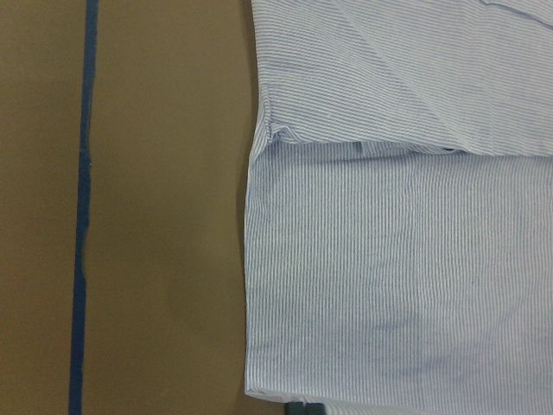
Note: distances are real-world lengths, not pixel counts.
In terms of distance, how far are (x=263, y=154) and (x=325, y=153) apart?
0.155ft

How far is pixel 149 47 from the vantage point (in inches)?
12.49

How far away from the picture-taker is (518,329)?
11.70 inches

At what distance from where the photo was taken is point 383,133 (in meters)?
0.31

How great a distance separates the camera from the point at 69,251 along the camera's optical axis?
30.6 cm

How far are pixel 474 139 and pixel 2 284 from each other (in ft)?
1.23

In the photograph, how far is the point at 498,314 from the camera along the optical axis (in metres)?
0.30

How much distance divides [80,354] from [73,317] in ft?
0.09

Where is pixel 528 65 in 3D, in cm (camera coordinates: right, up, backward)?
(19.7, 11.3, -31.3)

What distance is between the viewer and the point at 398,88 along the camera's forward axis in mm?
312

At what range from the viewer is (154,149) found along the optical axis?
31.3cm

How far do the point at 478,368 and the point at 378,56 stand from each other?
9.77 inches

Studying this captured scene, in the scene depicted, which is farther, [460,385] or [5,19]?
[5,19]

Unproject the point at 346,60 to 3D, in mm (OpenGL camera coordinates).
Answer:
(55, 117, -314)

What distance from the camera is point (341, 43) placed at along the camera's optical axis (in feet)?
1.03

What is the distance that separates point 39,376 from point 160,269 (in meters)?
0.12

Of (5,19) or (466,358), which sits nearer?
(466,358)

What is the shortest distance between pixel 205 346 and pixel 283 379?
63mm

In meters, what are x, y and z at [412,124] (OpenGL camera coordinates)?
(0.104, 0.066, -0.309)

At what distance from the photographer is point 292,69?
1.030 feet
